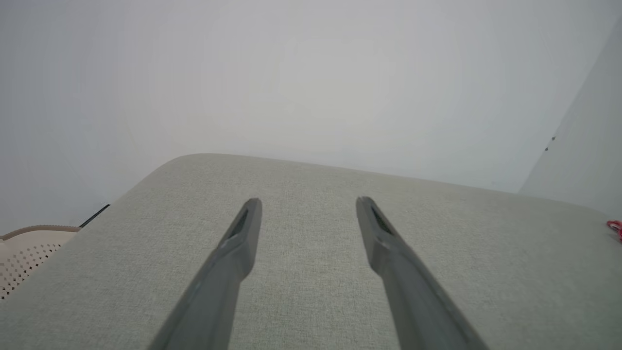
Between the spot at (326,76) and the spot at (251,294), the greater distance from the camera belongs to the spot at (326,76).
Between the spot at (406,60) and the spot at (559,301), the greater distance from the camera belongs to the spot at (406,60).
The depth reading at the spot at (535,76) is 568 millimeters.
